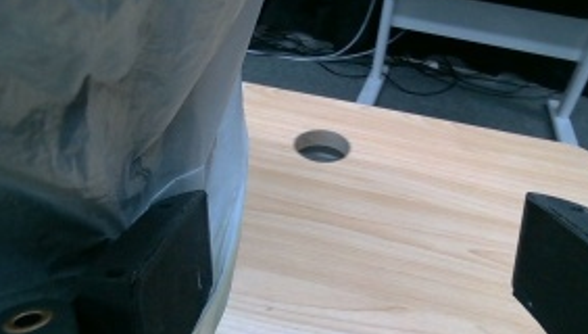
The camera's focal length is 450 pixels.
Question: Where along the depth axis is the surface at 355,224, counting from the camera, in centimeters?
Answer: 32.4 cm.

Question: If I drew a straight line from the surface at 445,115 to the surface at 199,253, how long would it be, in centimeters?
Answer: 166.8 cm.

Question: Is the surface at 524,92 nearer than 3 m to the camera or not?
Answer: Yes.

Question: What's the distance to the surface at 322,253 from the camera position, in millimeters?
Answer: 300 mm.

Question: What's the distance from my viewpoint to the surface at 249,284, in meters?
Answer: 0.279 m.

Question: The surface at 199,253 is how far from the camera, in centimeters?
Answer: 8.9 cm.

